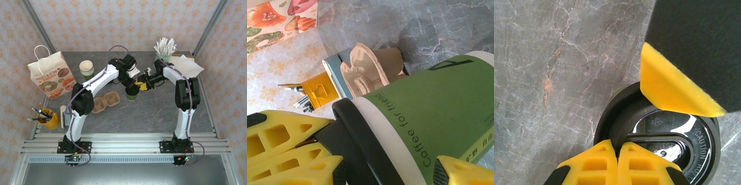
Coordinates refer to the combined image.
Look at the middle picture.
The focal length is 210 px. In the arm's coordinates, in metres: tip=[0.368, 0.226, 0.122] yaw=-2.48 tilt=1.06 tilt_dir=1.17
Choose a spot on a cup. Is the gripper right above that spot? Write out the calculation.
Cup: pixel (448, 104)
Spot straight below the gripper: (419, 146)
Gap right in the image ≈ -0.012 m (as if seen from straight overhead; perspective puts the point's pixel right of the landing spot)
Gap up in the image ≈ -0.002 m
Image right, in the arm's axes = (cos(yaw), sin(yaw)) = (cos(-2.48), sin(-2.48)) = (-0.789, -0.614)
Image up, in the arm's axes = (-sin(yaw), cos(yaw)) = (0.614, -0.789)
Move = gap right × image right + gap up × image up = -0.012 × (-0.789, -0.614) + (-0.002) × (0.614, -0.789) = (0.008, 0.009) m
Goal = tip + move = (0.368, 0.226) + (0.008, 0.009) = (0.376, 0.235) m
Length of the move = √(0.008² + 0.009²) = 0.012 m
Lined up (within 0.02 m)? 0.012 < 0.02, so yes
